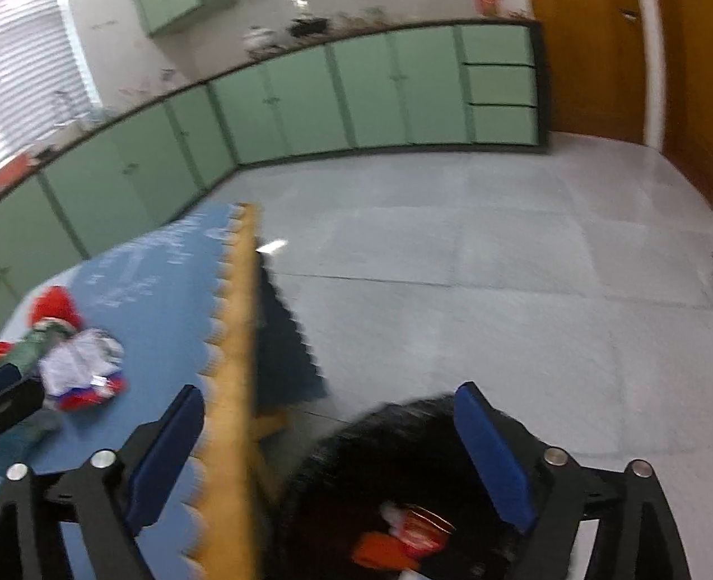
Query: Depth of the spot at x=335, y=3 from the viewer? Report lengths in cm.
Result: 179.6
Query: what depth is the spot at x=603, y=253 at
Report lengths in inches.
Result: 38.6
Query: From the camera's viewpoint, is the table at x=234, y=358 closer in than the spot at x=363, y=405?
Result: Yes
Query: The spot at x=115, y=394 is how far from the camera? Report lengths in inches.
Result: 9.6
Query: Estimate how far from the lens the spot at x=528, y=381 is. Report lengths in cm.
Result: 72.0
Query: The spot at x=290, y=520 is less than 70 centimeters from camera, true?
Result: Yes
